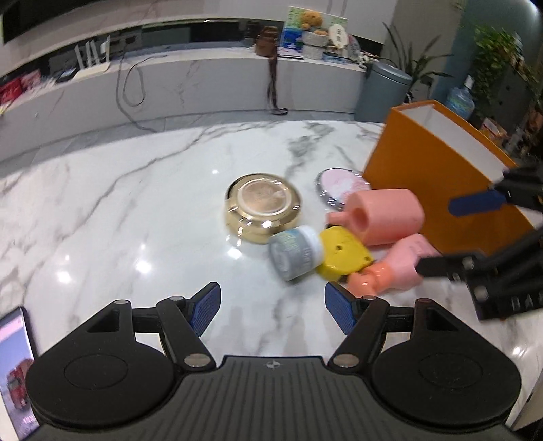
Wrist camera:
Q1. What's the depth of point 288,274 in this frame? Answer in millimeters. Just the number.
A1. 198

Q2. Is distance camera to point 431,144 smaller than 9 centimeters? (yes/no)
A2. no

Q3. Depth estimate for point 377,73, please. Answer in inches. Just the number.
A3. 42.6

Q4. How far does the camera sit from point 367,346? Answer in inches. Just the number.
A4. 2.6

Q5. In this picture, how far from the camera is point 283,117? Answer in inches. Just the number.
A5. 49.3

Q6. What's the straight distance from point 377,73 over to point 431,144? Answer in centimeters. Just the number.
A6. 119.2

